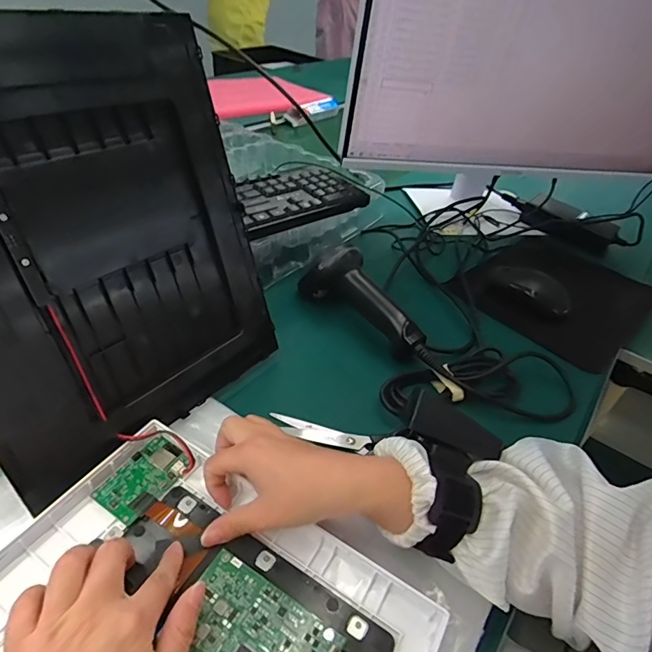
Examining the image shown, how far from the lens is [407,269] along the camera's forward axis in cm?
59.0

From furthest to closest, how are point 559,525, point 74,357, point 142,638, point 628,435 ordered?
1. point 628,435
2. point 74,357
3. point 559,525
4. point 142,638

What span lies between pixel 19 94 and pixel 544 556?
41.4 cm

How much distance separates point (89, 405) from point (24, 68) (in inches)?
8.52

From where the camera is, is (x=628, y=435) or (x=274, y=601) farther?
(x=628, y=435)

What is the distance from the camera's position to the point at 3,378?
27.6 centimetres

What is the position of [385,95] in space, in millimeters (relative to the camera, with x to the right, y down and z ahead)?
(76, -297, 579)

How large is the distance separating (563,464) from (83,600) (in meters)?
0.332

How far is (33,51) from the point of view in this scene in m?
0.267

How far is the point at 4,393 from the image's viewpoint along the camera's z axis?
0.277 metres

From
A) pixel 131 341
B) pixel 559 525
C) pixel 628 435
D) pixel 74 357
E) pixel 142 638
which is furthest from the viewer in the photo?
pixel 628 435

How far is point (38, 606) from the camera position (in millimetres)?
229

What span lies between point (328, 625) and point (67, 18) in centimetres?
40.6

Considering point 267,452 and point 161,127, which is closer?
point 267,452

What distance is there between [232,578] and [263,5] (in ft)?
8.862

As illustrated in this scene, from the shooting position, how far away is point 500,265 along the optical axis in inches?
24.20

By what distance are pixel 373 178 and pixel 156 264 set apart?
1.502ft

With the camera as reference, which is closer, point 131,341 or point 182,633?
point 182,633

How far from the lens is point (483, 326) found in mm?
540

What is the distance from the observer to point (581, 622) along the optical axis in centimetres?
27.1

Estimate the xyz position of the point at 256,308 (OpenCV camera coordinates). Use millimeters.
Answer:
(-68, -17, 437)

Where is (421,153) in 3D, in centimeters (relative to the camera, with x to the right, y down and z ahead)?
(13.8, -24.9, 64.8)

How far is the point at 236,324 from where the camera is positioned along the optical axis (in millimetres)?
417
